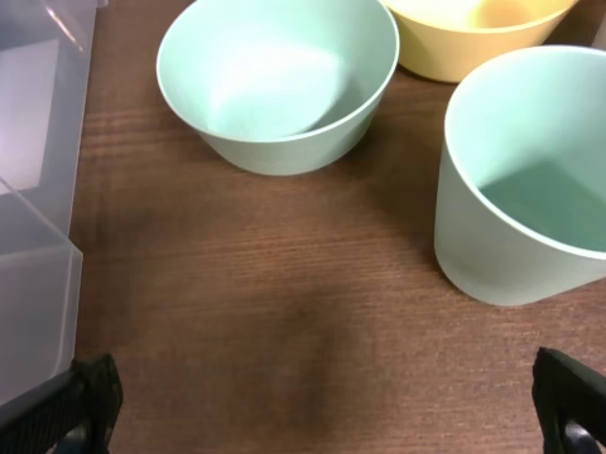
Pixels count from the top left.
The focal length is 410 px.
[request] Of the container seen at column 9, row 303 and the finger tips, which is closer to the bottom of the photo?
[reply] the finger tips
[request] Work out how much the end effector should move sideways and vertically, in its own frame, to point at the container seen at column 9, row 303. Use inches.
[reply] left: 5.0, down: 1.1
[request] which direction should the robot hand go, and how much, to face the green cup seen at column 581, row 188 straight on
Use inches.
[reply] right: 4.2, up: 0.6
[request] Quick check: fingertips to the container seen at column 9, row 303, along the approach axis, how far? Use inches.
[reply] 2.6
